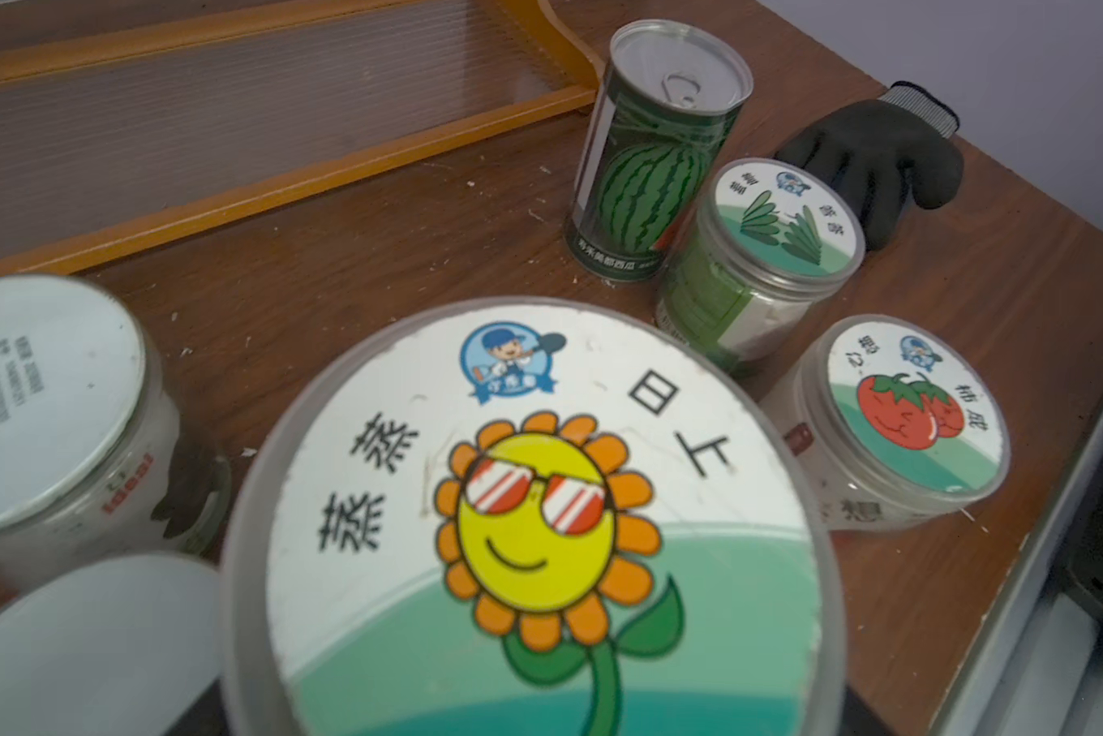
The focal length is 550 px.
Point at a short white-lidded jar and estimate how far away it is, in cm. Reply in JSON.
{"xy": [83, 656], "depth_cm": 12.7}
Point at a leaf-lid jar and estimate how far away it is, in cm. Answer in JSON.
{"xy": [778, 218], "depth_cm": 27.7}
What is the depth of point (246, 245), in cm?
32.1
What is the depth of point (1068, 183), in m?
0.52
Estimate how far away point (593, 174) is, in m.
0.32
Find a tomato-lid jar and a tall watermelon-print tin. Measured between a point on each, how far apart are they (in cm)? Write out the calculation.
Tomato-lid jar: pixel (913, 411), depth ≈ 22.8 cm
Tall watermelon-print tin: pixel (663, 150), depth ≈ 27.8 cm
Offset in the image plane ≈ 14.8 cm
Depth offset = 27.8 − 22.8 = 5.0 cm
Straight-line distance = √(offset in the image plane² + depth offset²) = √(14.8² + 5.0²) = 15.6 cm
